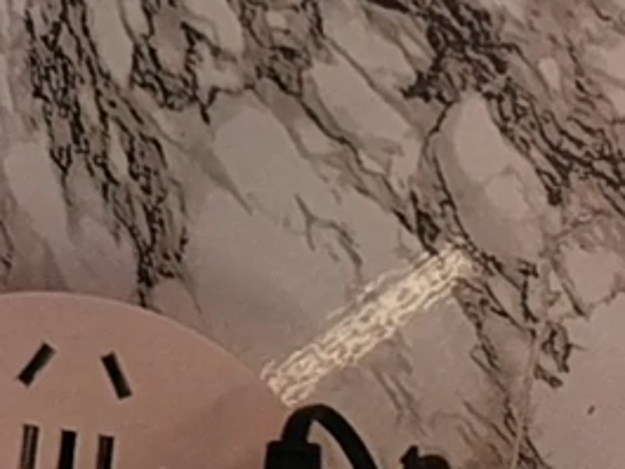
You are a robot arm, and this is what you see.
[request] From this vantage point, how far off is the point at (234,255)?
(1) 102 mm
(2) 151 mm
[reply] (2) 151 mm
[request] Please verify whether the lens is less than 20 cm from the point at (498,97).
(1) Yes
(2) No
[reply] (1) Yes
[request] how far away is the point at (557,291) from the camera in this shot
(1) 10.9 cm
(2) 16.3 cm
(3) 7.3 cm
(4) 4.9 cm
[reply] (2) 16.3 cm
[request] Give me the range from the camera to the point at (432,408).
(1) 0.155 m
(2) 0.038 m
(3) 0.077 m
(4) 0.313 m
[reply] (1) 0.155 m
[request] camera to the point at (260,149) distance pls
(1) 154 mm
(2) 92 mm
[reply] (1) 154 mm
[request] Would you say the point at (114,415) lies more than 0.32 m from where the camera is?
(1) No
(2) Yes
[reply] (1) No
